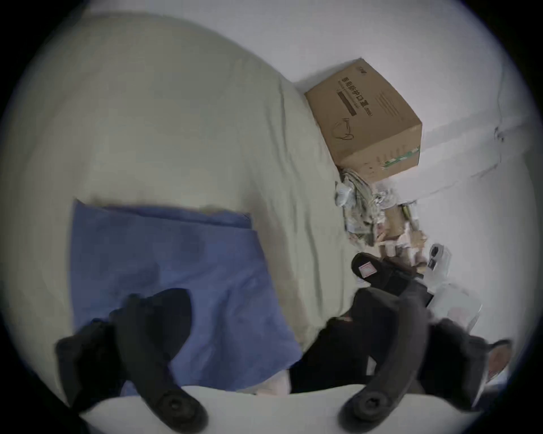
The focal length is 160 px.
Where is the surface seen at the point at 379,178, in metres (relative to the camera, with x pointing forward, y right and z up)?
(0.920, 0.732, 0.271)

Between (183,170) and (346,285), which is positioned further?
(346,285)

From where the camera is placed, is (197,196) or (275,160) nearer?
(197,196)

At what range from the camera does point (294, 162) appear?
1.334ft

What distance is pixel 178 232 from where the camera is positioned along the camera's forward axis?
154 mm

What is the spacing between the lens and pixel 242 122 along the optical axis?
0.997ft

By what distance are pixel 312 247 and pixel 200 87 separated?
0.428 metres

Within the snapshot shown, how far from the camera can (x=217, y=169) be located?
0.754ft

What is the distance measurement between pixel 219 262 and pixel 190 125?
214mm

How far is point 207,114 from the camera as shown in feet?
0.787

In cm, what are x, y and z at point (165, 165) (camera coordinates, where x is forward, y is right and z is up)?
(17.0, -13.7, 6.7)

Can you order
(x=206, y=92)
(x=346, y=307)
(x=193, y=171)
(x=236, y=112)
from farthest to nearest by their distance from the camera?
(x=346, y=307), (x=236, y=112), (x=206, y=92), (x=193, y=171)

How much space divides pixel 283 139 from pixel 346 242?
0.389 meters

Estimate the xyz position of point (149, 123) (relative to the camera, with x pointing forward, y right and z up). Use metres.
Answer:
(0.159, -0.173, 0.134)

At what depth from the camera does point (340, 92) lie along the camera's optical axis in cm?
68.5

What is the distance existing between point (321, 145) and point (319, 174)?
0.234 metres

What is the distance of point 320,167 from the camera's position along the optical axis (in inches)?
21.50

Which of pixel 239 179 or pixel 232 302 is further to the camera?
pixel 239 179

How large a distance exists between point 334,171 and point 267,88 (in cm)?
44.5

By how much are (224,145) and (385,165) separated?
3.067 ft

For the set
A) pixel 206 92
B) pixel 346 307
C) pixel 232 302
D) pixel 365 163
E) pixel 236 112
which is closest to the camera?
pixel 232 302

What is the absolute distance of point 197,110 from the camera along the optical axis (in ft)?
0.741

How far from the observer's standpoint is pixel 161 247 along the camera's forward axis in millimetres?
138
